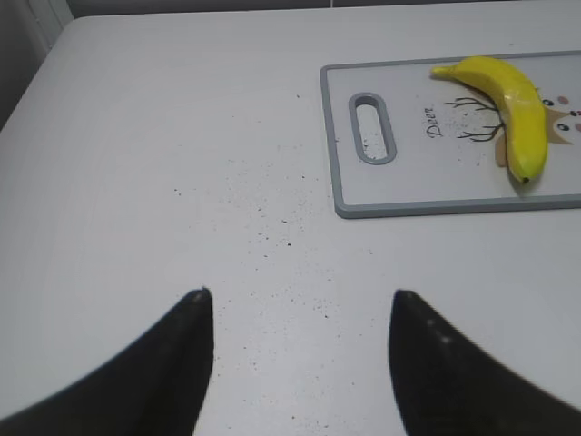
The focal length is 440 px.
**Question:** what is distance of the board at pixel (437, 195) to the camera
(Unit: m) Tell me briefly.
**Answer:** About 0.410 m from the camera.

**Question:** Tell me whether the board at pixel (437, 195) is left or right of the end effector. Answer in a sentence.
**Answer:** I'd say right.

